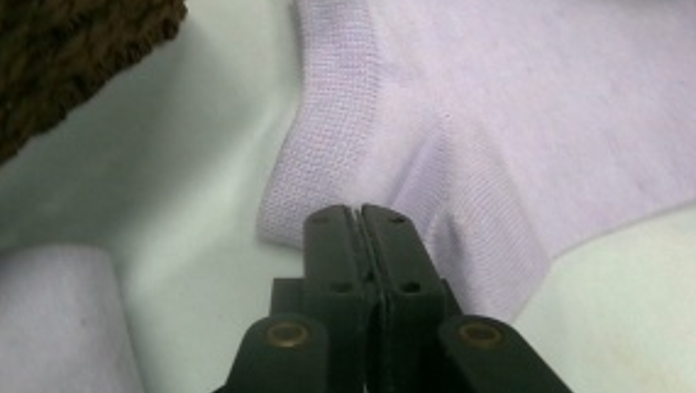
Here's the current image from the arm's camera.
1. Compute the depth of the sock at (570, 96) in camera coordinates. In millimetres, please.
about 139 mm
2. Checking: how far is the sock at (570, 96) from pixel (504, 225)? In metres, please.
about 0.051 m
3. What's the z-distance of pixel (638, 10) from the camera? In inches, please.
about 5.9 in
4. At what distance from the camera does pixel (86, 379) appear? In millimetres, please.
about 82 mm
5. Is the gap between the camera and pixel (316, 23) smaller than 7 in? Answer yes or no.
yes
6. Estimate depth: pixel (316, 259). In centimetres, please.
about 8.2 cm
